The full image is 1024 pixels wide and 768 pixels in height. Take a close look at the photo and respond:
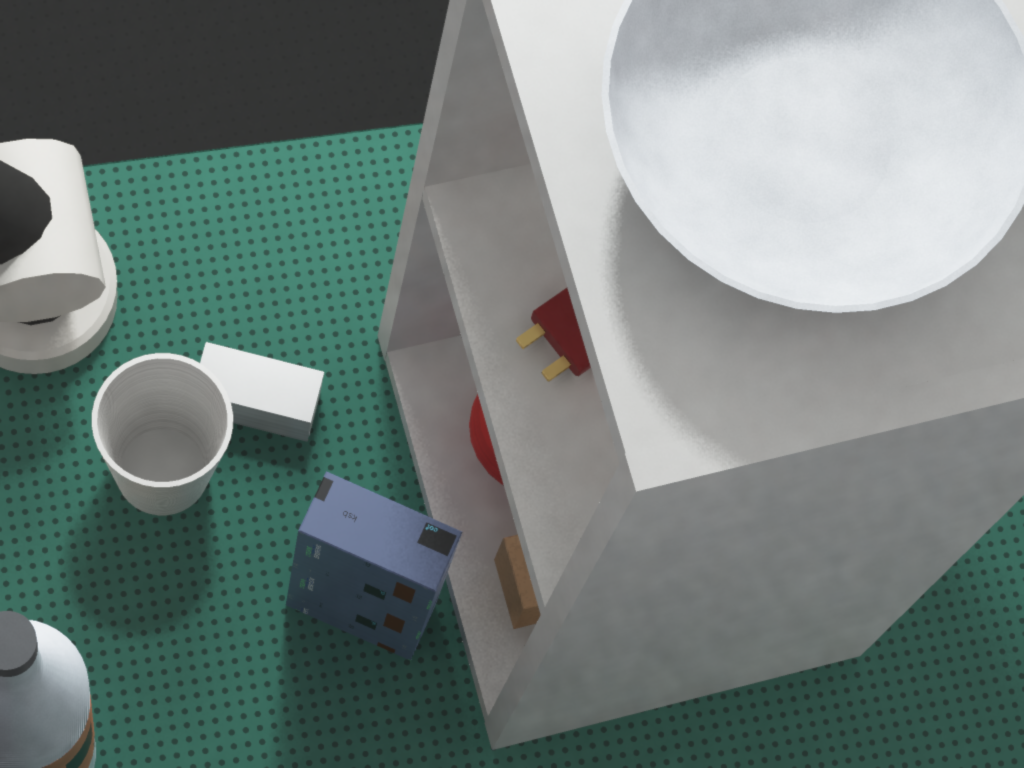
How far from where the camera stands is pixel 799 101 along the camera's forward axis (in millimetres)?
1308

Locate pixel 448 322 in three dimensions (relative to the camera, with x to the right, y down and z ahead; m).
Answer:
(-0.039, -0.038, 1.819)

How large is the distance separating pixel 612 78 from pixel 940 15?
0.157 metres

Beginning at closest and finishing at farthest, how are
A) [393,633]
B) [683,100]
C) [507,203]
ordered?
[683,100] < [507,203] < [393,633]

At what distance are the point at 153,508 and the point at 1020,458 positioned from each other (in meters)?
0.600

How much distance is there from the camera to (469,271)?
1567 mm

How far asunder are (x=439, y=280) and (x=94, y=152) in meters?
0.872

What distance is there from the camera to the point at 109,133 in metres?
2.545

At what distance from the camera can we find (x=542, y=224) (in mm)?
1580

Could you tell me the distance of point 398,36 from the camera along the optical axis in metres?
2.603

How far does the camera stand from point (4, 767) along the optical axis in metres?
1.597

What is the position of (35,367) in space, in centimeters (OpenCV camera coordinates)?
(-29.2, -1.0, 181.5)

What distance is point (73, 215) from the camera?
1713 mm

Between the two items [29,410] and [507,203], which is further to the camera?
[29,410]

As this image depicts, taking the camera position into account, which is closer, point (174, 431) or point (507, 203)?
point (507, 203)

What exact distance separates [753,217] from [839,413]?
94mm

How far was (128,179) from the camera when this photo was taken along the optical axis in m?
1.877
